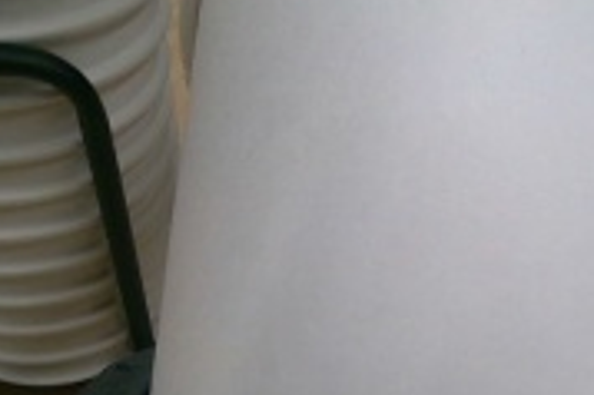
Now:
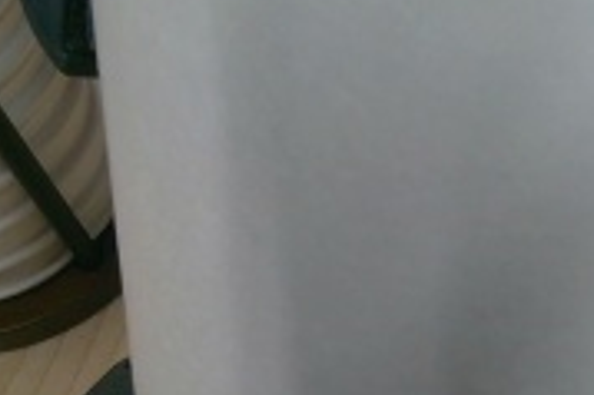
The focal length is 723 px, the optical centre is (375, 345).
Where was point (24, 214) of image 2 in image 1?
[108, 314]
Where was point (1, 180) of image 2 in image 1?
[101, 283]
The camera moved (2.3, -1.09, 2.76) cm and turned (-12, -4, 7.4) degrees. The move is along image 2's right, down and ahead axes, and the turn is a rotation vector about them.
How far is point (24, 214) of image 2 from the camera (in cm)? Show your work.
Match in image 1: (108, 314)
Lens distortion: small
Corrected for the turn = (108, 314) rotated by (12, 4, -7.4) degrees = (146, 194)
Parallax in x = 146 − 24 = 122 px
Pixels from centre = 146 − 375 = -229 px
Depth = (focal length × move right − pixels from centre × move ahead) ÷ parallax = (723 × 2.3 − (-229) × 2.76) ÷ 122 = (1662.9 − (-632.04)) ÷ 122 = 2294.94 ÷ 122 = 18.8 cm
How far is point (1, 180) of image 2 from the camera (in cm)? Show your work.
Match in image 1: (101, 283)
Lens distortion: small
Corrected for the turn = (101, 283) rotated by (12, 4, -7.4) degrees = (133, 163)
Parallax in x = 133 − 1 = 132 px
Pixels from centre = 133 − 375 = -242 px
Depth = (focal length × move right − pixels from centre × move ahead) ÷ parallax = (723 × 2.3 − (-242) × 2.76) ÷ 132 = (1662.9 − (-667.92)) ÷ 132 = 2330.82 ÷ 132 = 17.7 cm
